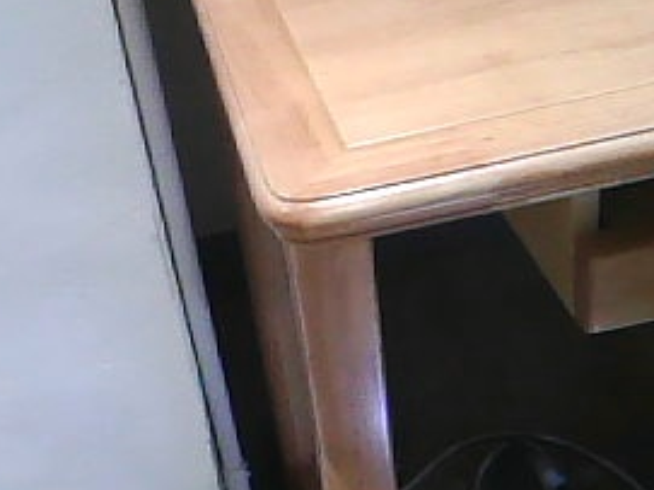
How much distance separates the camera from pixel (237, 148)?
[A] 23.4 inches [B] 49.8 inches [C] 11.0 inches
[A]

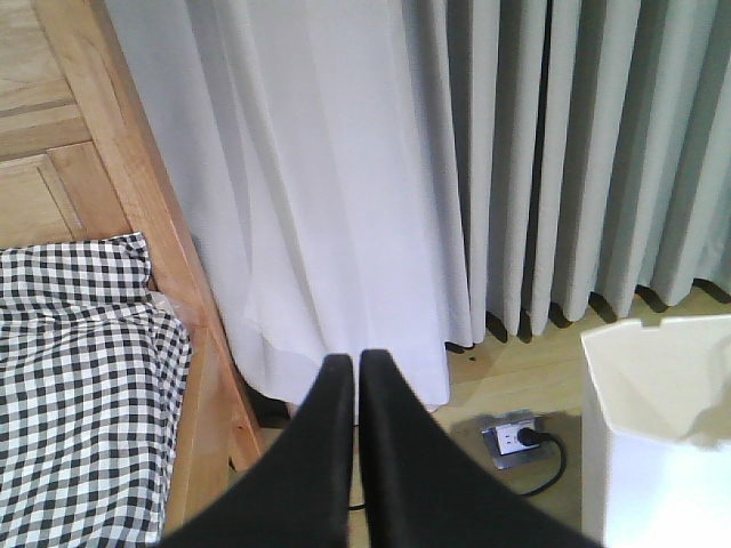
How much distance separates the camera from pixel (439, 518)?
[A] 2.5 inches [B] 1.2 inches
[A]

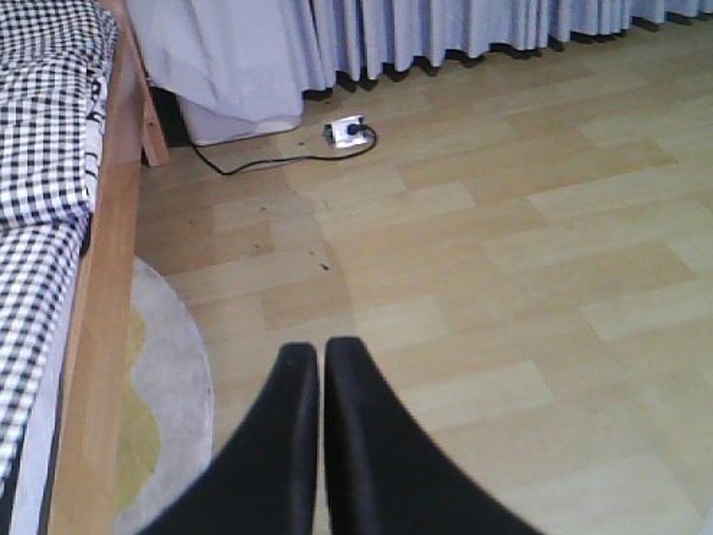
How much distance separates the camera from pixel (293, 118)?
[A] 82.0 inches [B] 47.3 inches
[A]

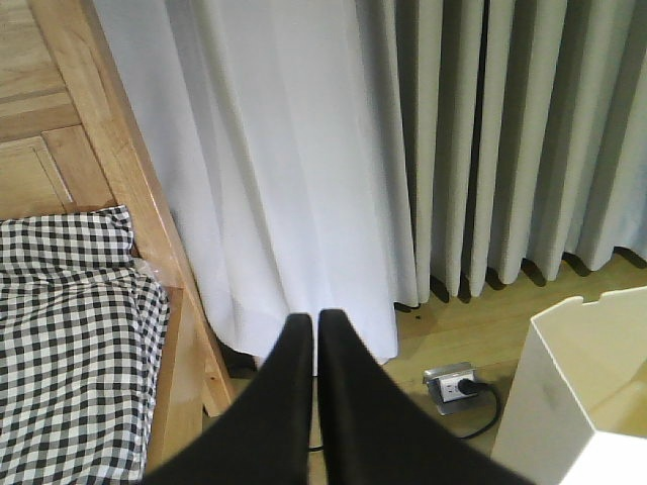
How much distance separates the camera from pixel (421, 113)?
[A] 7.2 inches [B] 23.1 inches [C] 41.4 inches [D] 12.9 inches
[C]

